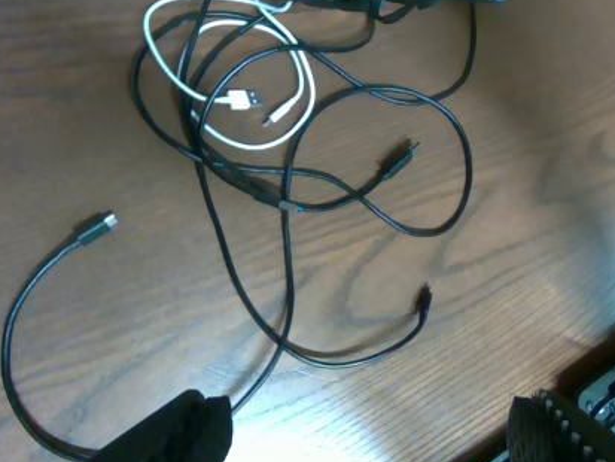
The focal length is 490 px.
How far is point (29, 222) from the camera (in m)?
0.315
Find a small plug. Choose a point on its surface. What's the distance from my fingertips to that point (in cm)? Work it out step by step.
Where the fingertips would meet: at (368, 419), depth ≈ 9.5 cm
Small plug: at (99, 224), depth ≈ 32.6 cm
Ahead = object depth − fingertip depth = 32.6 − 9.5 = 23.1 cm
Right of the fingertips ≈ -18.5 cm
Down from the fingertips ≈ -4.9 cm
Distance = √(ahead² + right² + down²) = √(23.1² + (-18.5)² + (-4.9)²) = 30.0 cm
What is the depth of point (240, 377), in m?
0.353
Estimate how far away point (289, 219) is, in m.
0.380
